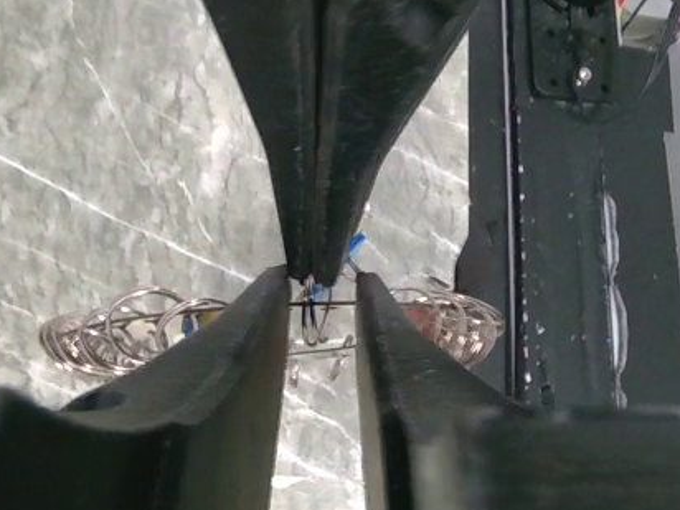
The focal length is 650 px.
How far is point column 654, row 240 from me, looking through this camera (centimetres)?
About 45.0 centimetres from the camera.
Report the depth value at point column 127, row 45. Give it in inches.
It's about 16.8 inches away.
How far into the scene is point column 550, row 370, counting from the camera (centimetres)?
Roughly 42.3 centimetres from the viewpoint.
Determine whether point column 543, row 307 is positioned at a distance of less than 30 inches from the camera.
yes
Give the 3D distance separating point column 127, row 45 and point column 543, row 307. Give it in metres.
approx 0.329 metres
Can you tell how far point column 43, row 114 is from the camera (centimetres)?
I'd estimate 41.0 centimetres.
